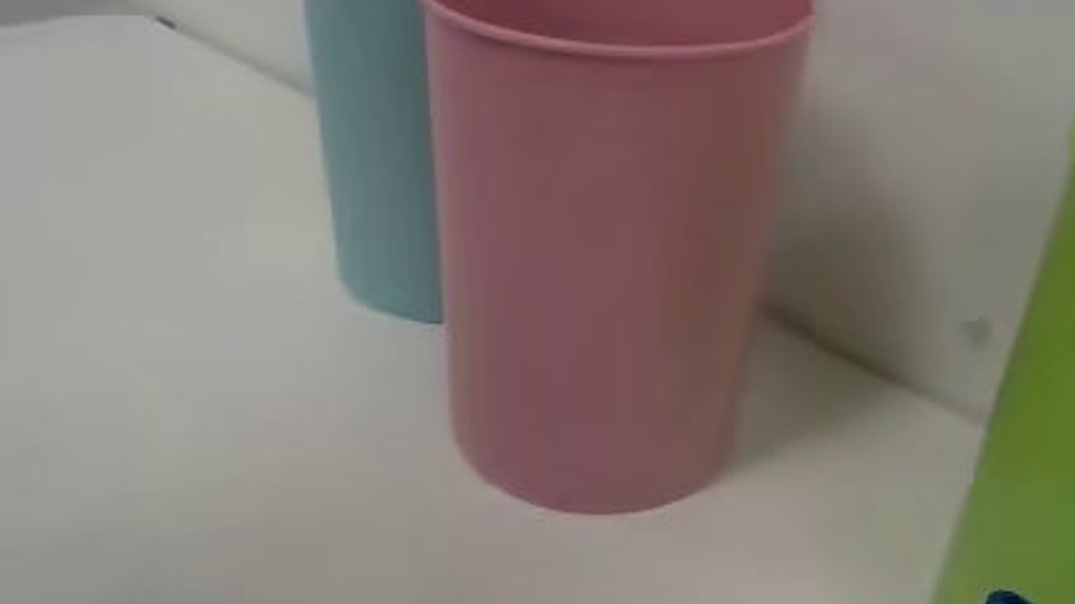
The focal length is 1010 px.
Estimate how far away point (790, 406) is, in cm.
54.6
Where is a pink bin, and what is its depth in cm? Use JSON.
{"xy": [612, 240], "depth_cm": 38.6}
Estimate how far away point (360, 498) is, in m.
0.470
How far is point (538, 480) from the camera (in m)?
0.465
